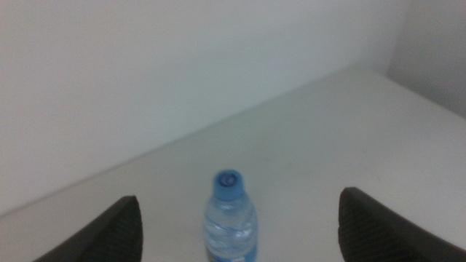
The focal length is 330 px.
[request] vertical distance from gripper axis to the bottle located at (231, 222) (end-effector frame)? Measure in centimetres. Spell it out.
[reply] fourteen centimetres down
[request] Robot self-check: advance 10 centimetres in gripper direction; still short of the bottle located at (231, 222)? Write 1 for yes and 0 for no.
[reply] 1
